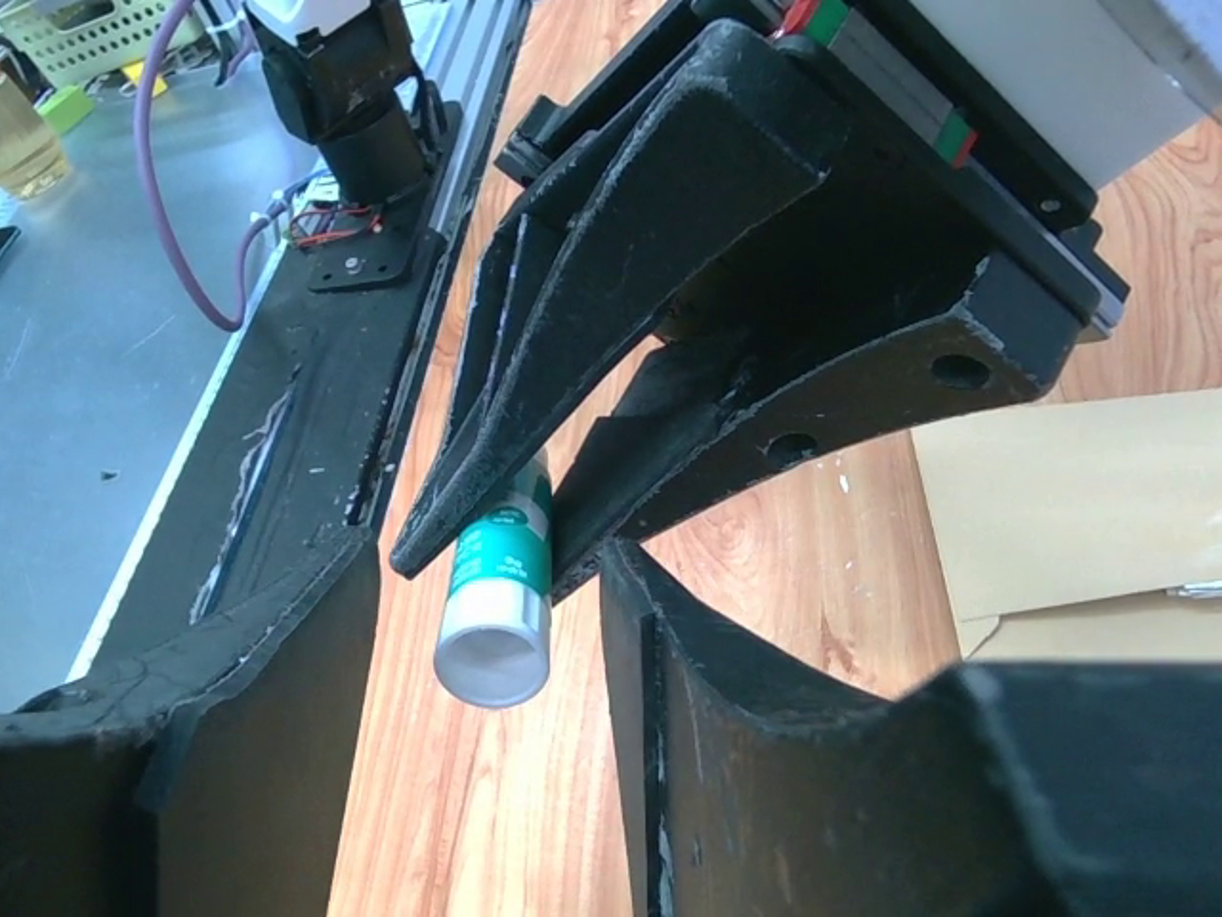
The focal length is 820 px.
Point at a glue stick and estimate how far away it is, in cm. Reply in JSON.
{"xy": [495, 616], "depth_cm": 13.5}
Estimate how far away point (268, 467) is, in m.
0.45
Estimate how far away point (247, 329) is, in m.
0.53
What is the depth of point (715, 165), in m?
0.10
